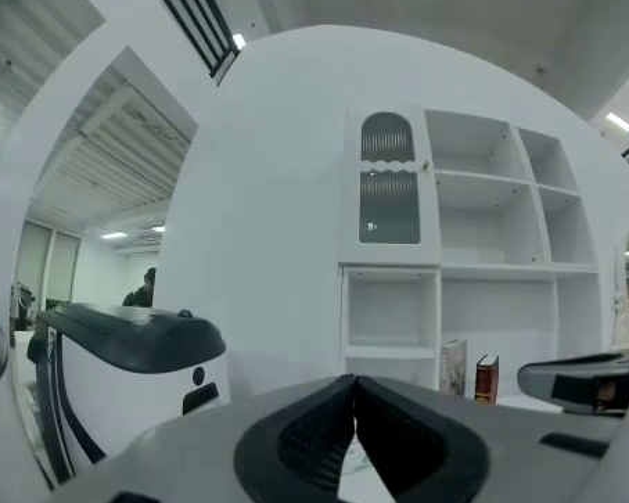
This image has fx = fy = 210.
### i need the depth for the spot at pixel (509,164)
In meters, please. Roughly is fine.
0.63 meters

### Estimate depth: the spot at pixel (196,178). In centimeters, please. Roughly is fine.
131 centimeters

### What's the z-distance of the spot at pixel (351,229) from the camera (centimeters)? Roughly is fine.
61 centimeters

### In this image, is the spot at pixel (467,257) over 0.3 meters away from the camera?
Yep

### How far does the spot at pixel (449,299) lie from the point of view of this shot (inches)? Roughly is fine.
28 inches

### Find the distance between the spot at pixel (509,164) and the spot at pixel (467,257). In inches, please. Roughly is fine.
18 inches

